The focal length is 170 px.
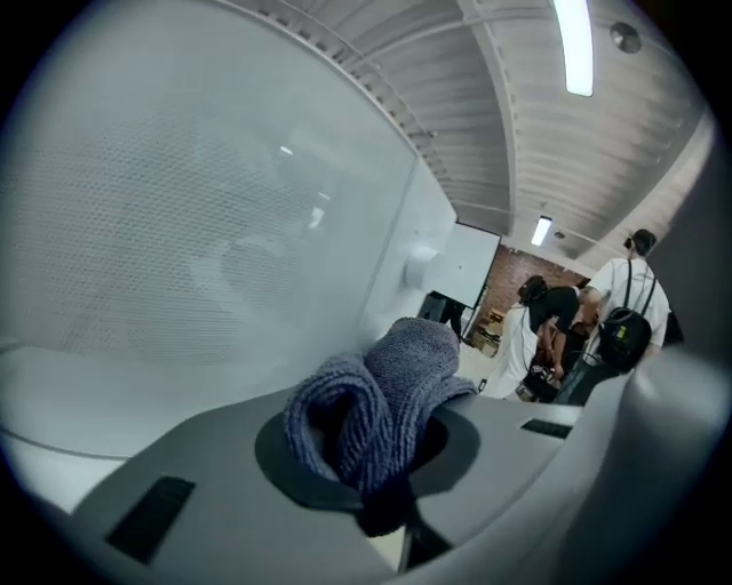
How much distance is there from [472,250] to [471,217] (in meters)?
3.010

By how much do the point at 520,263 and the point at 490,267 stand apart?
290.6 cm

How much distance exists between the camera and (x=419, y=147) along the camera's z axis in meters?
2.299

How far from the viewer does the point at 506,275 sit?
3536 mm

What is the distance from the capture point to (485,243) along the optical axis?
67.59 inches

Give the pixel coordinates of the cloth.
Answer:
(383, 395)

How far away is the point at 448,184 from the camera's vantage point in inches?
118.84

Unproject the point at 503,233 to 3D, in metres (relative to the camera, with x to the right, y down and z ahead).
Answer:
(3.561, -1.427, 3.551)

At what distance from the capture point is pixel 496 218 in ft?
10.726

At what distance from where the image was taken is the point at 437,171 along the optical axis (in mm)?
2767

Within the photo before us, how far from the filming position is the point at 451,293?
1945 mm

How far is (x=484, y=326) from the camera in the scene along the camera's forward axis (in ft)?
12.435

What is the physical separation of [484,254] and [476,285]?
1.215 feet

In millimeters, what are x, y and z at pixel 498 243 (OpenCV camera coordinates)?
(1531, -522, 1635)
